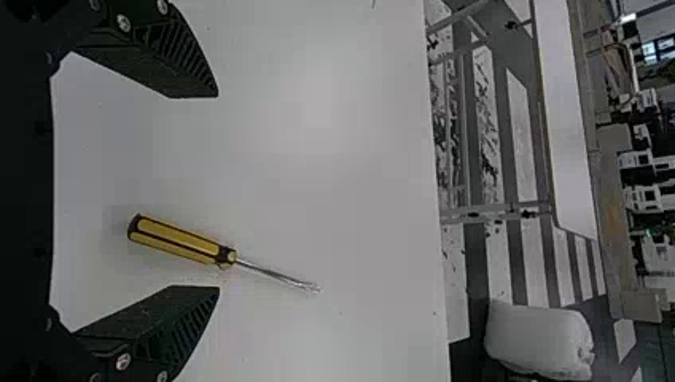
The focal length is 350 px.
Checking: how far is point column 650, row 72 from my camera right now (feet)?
The camera is 30.4 feet from point column 650, row 72.
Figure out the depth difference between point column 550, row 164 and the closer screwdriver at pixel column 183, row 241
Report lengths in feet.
I'd say 2.8 feet.
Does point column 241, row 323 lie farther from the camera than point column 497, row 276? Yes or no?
no
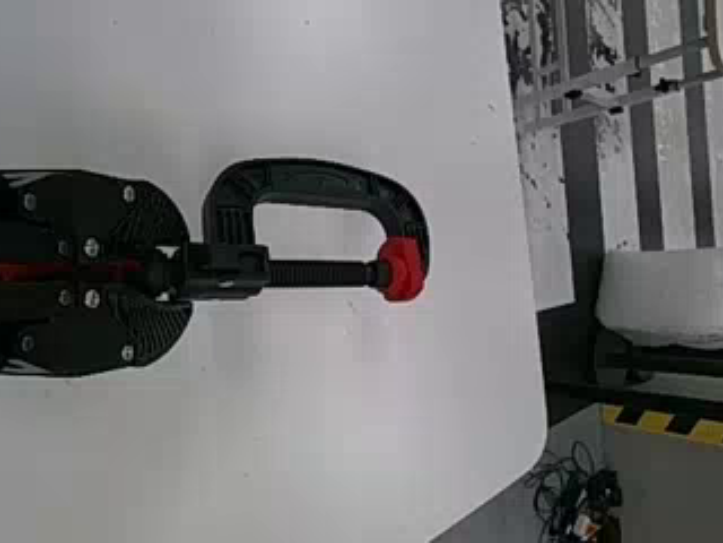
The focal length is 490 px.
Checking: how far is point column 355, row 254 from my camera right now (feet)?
The camera is 1.1 feet from point column 355, row 254.
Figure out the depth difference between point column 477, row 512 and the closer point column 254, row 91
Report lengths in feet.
I'd say 4.4 feet.
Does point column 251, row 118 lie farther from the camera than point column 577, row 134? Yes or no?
no
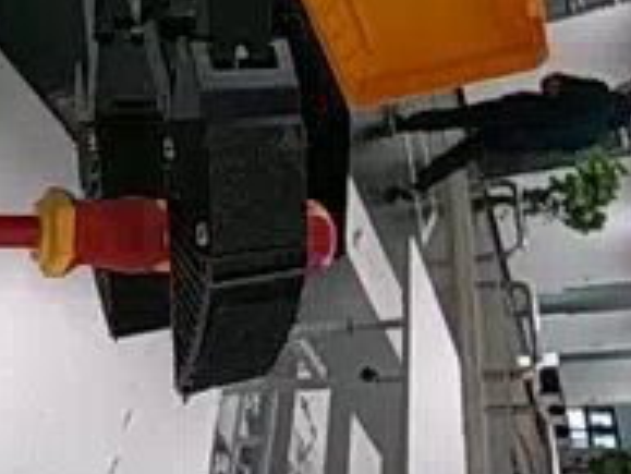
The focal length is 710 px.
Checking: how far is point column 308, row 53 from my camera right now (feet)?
The camera is 2.1 feet from point column 308, row 53.
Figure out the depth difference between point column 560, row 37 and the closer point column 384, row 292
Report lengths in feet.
I'd say 14.8 feet.
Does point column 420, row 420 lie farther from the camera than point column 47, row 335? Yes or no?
yes
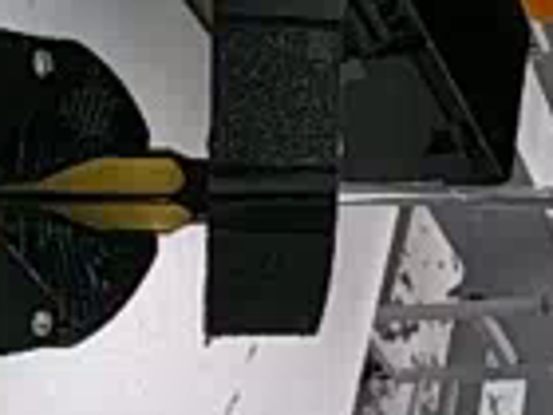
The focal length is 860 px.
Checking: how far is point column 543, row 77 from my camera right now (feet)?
The camera is 13.5 feet from point column 543, row 77.
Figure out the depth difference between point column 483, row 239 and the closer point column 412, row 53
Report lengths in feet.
I'd say 8.5 feet.
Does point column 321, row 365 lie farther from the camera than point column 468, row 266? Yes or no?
no
